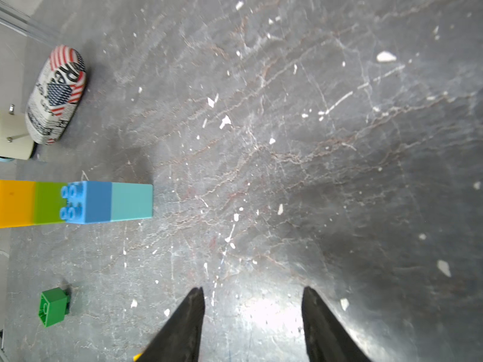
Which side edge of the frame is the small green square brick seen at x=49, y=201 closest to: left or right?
Left
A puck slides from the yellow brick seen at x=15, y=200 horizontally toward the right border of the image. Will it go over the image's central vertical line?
Yes
